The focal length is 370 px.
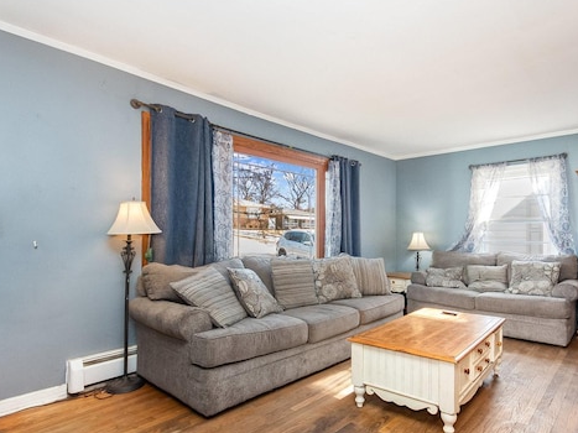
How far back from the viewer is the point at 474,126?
4.29 m

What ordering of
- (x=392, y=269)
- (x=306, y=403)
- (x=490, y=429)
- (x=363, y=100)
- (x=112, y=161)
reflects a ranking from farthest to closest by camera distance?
(x=392, y=269)
(x=363, y=100)
(x=112, y=161)
(x=306, y=403)
(x=490, y=429)

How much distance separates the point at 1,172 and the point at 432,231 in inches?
201

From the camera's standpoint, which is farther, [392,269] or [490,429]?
[392,269]

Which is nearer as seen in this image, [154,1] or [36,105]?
[154,1]

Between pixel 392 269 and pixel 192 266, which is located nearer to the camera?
pixel 192 266

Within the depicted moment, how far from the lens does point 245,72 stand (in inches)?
121

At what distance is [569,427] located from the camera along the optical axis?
1.97 m

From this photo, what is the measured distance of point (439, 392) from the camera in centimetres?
201

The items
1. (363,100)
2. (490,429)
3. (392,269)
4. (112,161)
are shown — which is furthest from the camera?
(392,269)

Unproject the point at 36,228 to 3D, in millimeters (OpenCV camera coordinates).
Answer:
(-1693, 84, 2670)

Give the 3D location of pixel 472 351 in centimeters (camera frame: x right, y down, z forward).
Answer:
(117, 86, 219)

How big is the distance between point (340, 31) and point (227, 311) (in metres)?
2.04

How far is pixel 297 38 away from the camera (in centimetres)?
253

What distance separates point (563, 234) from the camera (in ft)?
14.0

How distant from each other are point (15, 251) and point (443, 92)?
358cm

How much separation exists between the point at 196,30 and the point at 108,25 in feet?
1.81

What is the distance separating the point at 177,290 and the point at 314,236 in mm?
2389

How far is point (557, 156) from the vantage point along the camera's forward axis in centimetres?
436

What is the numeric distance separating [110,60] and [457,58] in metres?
2.64

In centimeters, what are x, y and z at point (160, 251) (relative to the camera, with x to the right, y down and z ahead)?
(-106, 30, 318)

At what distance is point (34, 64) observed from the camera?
2709mm

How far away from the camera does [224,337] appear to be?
231 centimetres
